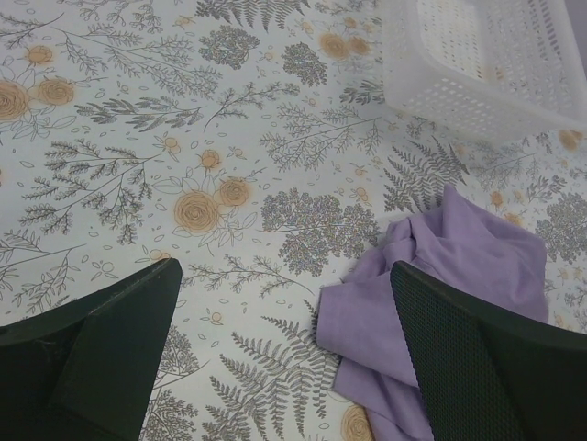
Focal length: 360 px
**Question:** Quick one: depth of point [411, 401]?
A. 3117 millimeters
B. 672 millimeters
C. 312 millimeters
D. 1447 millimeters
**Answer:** C

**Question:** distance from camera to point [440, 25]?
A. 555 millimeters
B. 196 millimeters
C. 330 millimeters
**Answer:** A

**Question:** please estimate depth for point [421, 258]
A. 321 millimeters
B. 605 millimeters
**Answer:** A

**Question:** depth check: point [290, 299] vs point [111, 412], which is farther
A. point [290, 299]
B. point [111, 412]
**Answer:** A

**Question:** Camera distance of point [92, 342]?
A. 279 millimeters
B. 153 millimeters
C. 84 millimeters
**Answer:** C

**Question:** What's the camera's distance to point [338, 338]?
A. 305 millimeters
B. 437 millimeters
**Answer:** A

